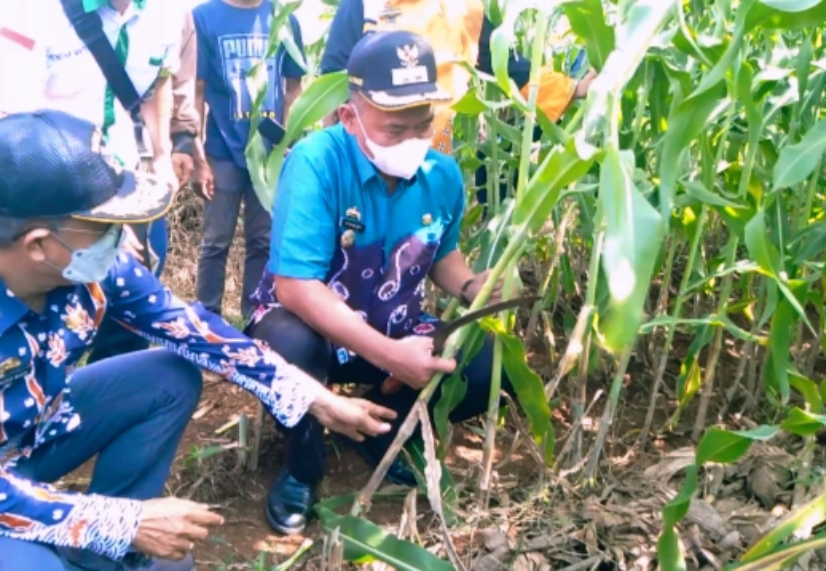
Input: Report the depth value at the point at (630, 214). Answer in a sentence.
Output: From where the picture was taken, the point at (630, 214) is about 2.07 meters away.
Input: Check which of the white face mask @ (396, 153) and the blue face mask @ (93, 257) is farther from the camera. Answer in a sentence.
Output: Looking at the white face mask @ (396, 153) and the blue face mask @ (93, 257), the one further back is the white face mask.
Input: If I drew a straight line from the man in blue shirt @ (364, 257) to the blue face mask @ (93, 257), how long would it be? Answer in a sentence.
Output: Taking depth into account, the man in blue shirt @ (364, 257) and the blue face mask @ (93, 257) are 0.72 meters apart.
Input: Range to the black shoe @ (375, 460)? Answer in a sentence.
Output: From the viewpoint of this photo, the black shoe @ (375, 460) is 3.21 meters away.
